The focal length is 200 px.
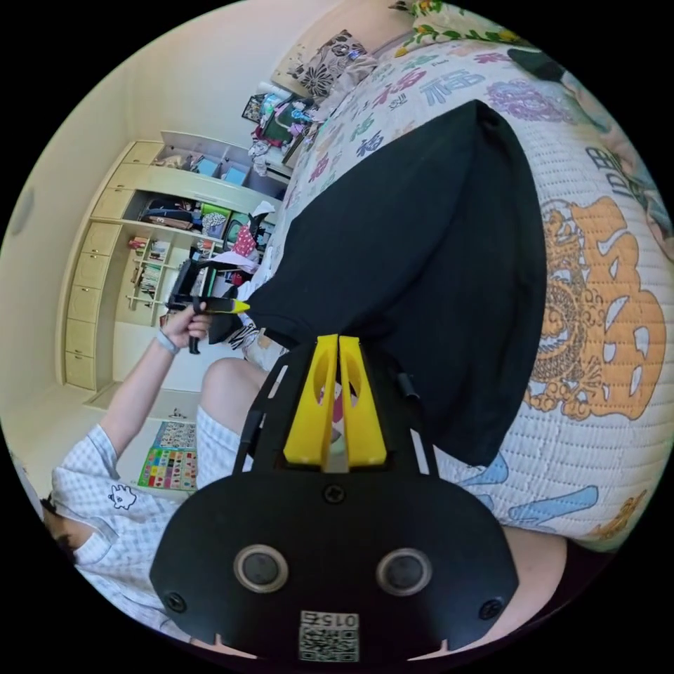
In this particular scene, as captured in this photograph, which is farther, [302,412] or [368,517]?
[302,412]

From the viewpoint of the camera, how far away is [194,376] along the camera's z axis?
1.835 metres

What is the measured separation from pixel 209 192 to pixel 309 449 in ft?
7.544

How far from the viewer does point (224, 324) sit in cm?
54.0

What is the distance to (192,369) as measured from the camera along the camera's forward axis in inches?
71.38

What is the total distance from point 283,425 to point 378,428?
0.115ft

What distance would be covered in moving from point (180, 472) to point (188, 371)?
1.300 m

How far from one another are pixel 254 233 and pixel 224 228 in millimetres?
1032

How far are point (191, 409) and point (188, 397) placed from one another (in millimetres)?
272

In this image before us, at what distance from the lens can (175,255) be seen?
1.594 meters

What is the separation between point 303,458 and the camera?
57mm

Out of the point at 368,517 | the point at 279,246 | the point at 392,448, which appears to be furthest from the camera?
the point at 279,246

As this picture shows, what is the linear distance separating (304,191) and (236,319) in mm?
419

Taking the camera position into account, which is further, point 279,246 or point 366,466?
point 279,246

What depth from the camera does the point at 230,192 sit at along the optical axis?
145.6 cm

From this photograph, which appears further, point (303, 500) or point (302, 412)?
point (302, 412)

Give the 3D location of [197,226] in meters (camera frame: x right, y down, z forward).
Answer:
(-1.374, -1.119, 1.444)

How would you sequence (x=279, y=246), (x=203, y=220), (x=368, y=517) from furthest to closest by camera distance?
(x=203, y=220) → (x=279, y=246) → (x=368, y=517)

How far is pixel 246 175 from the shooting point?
1.569m

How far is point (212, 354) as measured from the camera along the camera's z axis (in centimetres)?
192.8

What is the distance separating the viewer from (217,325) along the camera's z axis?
56.2cm

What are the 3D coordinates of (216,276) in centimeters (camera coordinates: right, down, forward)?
(-124.1, -66.1, 172.9)

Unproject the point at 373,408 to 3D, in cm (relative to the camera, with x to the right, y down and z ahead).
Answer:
(1.4, 2.6, 7.4)
